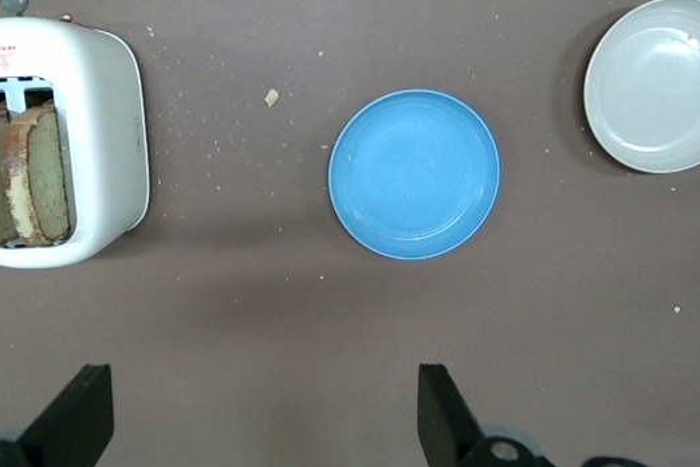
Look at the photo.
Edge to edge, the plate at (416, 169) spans 7.8 in.
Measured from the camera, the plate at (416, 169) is 24.2 in away.
